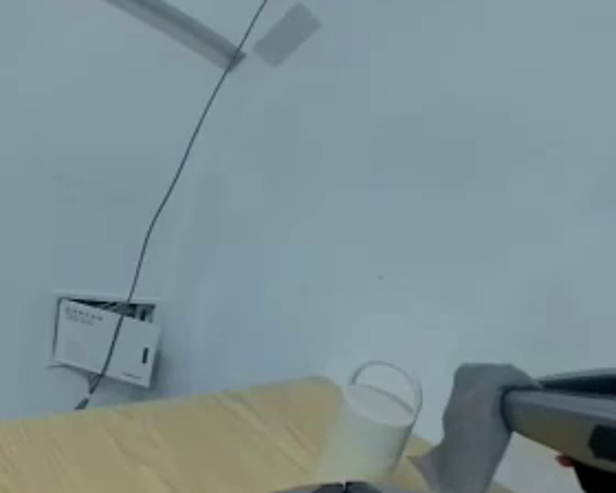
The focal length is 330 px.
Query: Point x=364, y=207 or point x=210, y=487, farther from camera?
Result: point x=364, y=207
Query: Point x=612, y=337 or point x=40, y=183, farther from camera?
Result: point x=40, y=183
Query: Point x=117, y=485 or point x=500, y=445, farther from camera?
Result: point x=117, y=485
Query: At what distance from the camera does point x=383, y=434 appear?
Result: 19.0 centimeters
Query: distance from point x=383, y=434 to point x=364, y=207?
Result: 55.0 centimeters
